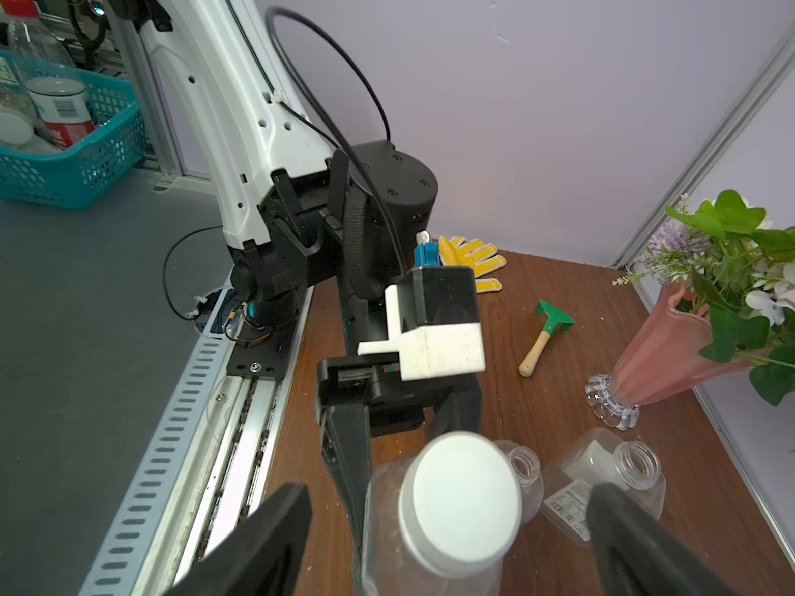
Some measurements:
**On the horizontal interval spanning the centers of the white label at column 568, row 503 and the slim bottle at column 442, row 499, which end, left or right, is the white label at column 568, row 503 at?**
Right

**From this camera angle, which side of the slim bottle at column 442, row 499 should you search to find the white label at column 568, row 503: left or right?**
Right

**A robot ignoring depth compares the image sizes of the slim bottle at column 442, row 499 and the white label at column 568, row 503. Would it overestimate or underestimate the true size of the slim bottle at column 442, row 499 relative to the white label at column 568, row 503?**
Overestimate

**If this photo were converted to a disparity image with closer points shown lighter, which would be lighter, the slim bottle at column 442, row 499 or the white label at column 568, row 503?**
The slim bottle

